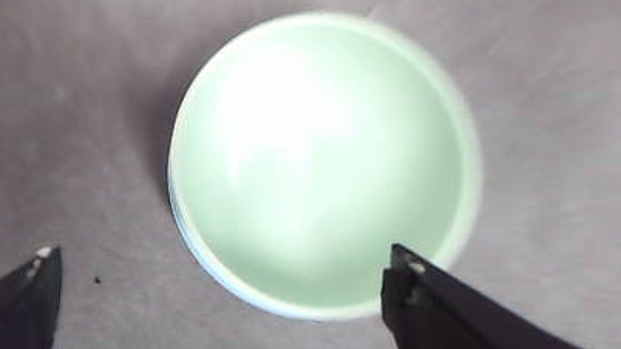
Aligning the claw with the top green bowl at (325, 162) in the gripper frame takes 57 millimeters to the right and 84 millimeters down.
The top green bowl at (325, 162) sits 268 millimeters from the gripper's fingertips.
